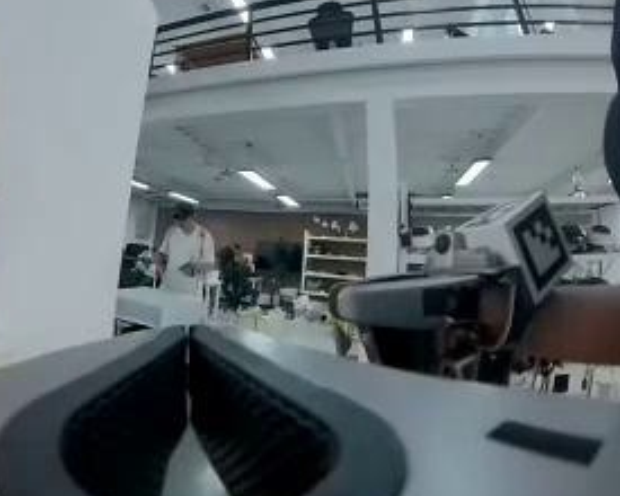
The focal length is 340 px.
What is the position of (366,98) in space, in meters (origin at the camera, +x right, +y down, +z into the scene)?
(0.526, -1.225, 2.792)

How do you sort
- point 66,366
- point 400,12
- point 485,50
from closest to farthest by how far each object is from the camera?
point 66,366 → point 485,50 → point 400,12

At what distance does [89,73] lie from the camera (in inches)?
29.93

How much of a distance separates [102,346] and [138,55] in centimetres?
129.2

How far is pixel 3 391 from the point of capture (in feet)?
0.17

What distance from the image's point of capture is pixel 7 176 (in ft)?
1.83

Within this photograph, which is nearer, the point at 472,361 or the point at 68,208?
the point at 472,361

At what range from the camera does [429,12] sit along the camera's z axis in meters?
3.21

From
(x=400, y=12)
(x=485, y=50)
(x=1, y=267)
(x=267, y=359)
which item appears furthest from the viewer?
(x=400, y=12)

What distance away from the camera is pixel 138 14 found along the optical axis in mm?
957

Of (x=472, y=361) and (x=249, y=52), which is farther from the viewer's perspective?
(x=249, y=52)

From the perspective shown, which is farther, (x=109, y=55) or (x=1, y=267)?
(x=109, y=55)

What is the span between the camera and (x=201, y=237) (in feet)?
9.64

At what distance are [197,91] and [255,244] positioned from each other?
3.47 metres

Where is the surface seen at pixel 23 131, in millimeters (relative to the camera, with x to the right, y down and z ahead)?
(-659, -251, 577)

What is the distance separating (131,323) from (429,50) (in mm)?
3304

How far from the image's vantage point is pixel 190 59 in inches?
123.15

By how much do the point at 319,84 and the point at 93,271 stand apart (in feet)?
8.36

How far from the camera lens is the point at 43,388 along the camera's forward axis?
0.192 ft

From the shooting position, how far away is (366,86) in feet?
9.17

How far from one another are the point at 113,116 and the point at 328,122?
285.4cm

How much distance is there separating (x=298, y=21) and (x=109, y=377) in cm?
409.0

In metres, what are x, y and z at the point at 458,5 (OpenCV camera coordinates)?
(1.812, -2.463, 3.237)
